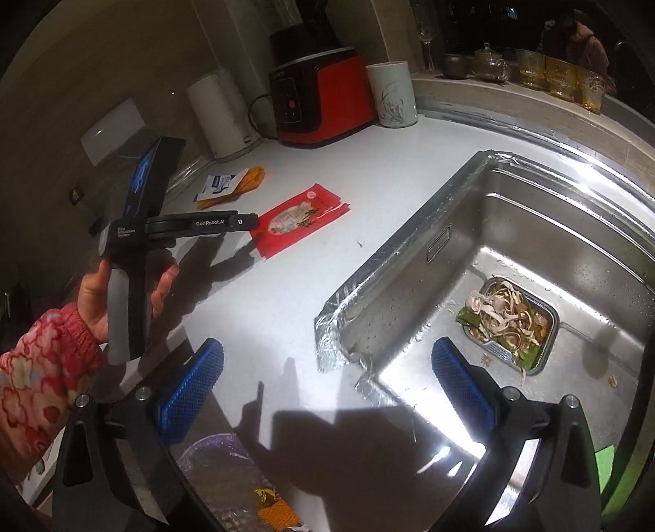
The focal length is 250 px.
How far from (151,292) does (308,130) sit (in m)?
0.40

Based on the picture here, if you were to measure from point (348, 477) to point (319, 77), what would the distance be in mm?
541

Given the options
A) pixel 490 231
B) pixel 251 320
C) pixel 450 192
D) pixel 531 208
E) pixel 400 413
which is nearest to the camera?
pixel 400 413

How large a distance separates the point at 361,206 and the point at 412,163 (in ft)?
0.40

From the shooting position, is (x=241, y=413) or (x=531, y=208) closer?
(x=241, y=413)

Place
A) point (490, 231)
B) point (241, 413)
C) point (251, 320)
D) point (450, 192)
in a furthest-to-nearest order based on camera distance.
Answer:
point (490, 231)
point (450, 192)
point (251, 320)
point (241, 413)

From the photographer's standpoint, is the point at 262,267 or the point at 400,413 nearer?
the point at 400,413

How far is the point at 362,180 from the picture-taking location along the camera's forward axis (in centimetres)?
32.7

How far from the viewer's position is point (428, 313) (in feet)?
1.18

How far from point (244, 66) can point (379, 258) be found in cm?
61.2

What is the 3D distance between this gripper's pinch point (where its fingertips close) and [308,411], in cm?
7.0

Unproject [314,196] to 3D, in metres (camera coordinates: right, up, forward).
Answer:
(-0.017, 0.098, 0.329)

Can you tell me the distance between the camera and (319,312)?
208 mm

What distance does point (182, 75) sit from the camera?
474mm

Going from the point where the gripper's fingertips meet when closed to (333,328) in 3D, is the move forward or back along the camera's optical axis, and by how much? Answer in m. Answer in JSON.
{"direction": "forward", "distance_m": 0.066}

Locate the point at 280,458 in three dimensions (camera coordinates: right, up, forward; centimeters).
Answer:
(-3.2, -13.0, 13.5)

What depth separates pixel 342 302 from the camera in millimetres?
209

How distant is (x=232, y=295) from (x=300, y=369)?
0.386ft

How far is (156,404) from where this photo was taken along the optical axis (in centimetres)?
5.9

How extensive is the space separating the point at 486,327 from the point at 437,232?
194 millimetres

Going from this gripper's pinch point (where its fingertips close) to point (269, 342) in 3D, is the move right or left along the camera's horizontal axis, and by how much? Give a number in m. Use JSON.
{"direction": "left", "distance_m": 0.049}

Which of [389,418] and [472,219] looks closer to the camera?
[389,418]

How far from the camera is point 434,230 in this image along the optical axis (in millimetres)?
257

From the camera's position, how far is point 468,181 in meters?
0.27

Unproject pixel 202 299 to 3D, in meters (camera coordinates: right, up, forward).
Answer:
(-0.142, -0.035, 0.261)

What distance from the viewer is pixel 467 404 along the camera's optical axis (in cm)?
7.2

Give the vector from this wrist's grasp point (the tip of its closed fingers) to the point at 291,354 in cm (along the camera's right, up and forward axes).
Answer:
(-2.9, -3.0, 6.0)
